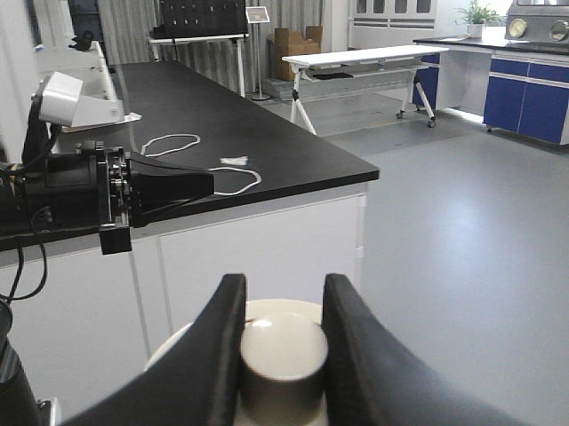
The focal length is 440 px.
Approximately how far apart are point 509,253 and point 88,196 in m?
2.380

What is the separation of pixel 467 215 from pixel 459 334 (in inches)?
43.51

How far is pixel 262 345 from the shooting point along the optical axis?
0.071m

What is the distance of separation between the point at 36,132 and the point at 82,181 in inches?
3.56

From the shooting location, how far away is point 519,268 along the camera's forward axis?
7.102 ft

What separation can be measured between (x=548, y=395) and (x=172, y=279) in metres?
1.256

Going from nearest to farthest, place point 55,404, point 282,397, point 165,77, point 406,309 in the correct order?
1. point 282,397
2. point 55,404
3. point 406,309
4. point 165,77

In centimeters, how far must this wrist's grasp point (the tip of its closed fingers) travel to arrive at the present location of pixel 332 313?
2.2

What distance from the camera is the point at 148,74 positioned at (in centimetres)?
274.9

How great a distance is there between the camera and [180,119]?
1613mm

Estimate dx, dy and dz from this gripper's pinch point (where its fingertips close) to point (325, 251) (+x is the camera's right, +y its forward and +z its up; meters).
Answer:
(0.102, 0.979, -0.103)

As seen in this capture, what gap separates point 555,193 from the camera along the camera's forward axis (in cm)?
282.5

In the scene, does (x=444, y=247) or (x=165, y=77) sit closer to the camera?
(x=444, y=247)

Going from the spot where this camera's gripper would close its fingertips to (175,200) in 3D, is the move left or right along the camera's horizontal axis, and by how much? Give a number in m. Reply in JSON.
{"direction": "left", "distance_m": 0.101}

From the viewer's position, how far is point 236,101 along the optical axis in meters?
1.918

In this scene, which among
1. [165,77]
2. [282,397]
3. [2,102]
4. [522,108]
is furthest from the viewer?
[522,108]

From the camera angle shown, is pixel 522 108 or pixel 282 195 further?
pixel 522 108

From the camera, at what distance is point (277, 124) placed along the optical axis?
1.512 m

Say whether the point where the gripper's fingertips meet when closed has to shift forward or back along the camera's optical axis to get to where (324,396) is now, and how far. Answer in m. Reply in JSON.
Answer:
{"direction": "back", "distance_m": 0.025}

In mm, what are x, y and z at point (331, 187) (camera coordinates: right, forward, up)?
(110, 1048, 26)

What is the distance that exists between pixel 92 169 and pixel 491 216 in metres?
2.755

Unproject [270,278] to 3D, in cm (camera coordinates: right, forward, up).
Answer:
(-3.4, 105.8, -19.2)

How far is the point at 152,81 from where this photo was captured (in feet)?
8.210

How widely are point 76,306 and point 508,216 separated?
2510mm

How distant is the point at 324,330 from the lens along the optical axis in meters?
0.104

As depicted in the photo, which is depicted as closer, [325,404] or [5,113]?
[325,404]

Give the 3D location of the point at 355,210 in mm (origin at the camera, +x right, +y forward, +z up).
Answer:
(177, 1112, -31)
